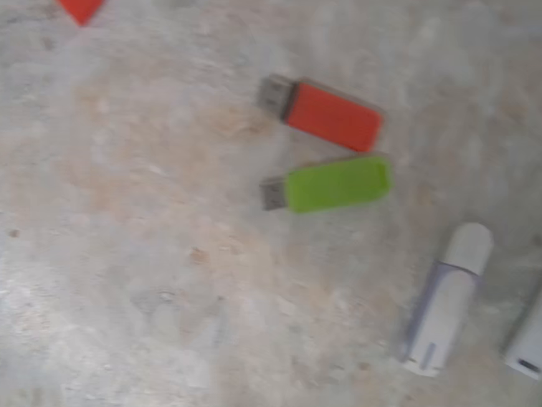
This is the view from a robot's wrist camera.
- Suppose the robot wants the white usb drive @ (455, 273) dead centre in its view. Should it rotate the camera left or right?
- Right.
- Which half of the photo, left or right, would you crop off to get rid of the white usb drive?
- Right.
